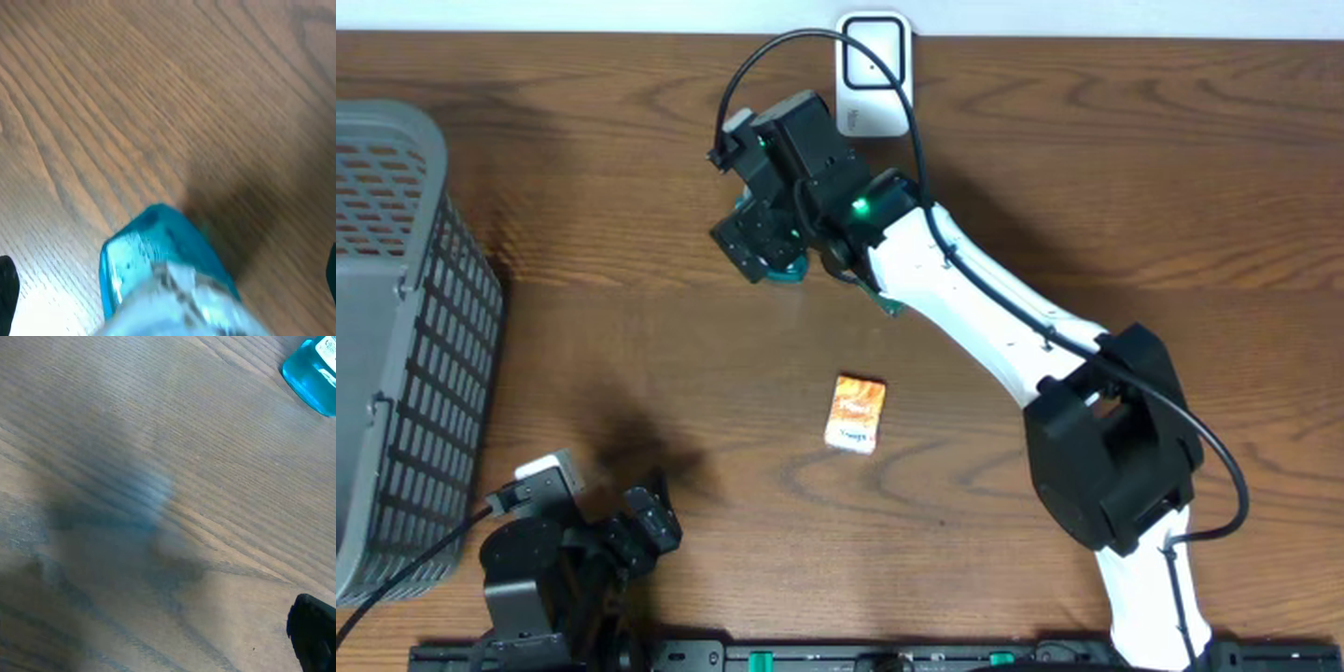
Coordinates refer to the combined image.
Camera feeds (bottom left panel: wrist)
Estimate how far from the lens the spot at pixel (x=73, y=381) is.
20.8 cm
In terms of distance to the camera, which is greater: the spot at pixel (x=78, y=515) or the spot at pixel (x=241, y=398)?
the spot at pixel (x=241, y=398)
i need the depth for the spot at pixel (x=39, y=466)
17.9 cm
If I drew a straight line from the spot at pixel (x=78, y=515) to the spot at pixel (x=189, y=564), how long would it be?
7.9 cm
